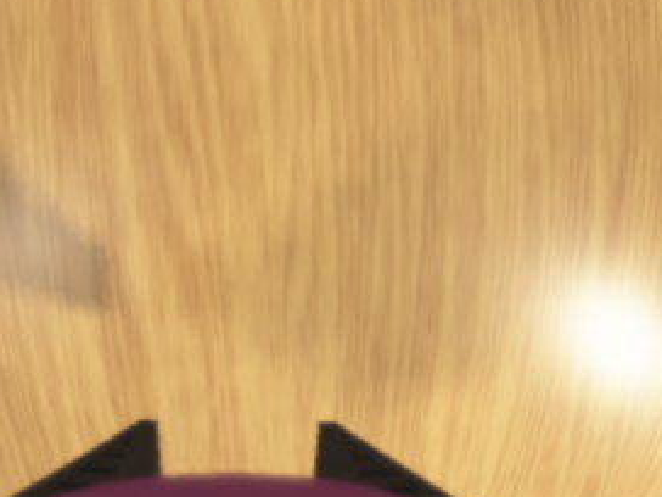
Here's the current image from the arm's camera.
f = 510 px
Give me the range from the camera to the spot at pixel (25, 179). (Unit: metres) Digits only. 0.124
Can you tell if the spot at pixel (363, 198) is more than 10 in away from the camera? no
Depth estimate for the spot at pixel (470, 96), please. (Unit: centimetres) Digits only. 14.0
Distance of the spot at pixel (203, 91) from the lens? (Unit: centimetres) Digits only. 12.7
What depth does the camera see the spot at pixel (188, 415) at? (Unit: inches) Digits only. 5.9
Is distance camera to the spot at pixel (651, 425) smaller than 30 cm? yes
